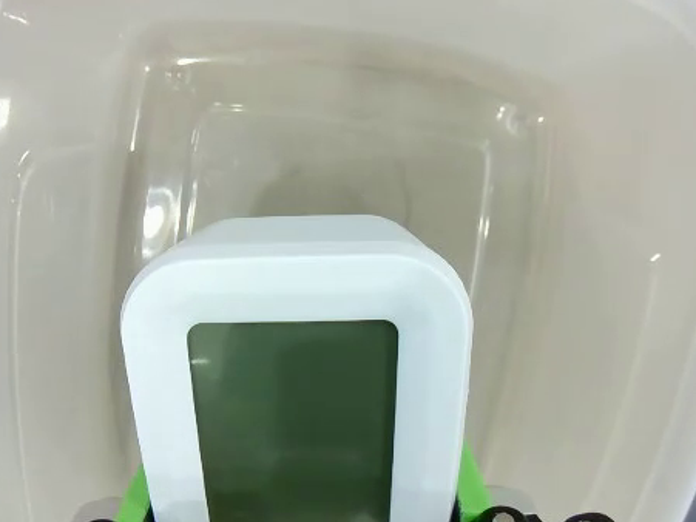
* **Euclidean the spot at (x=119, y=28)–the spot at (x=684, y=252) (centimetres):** 20.8
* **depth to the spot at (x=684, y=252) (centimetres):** 14.1
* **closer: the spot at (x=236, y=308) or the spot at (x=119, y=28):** spot at (x=236, y=308)
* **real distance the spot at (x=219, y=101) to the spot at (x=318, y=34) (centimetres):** 4.4
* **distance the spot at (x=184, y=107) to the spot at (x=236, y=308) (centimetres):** 12.5
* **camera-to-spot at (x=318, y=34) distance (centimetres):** 19.4
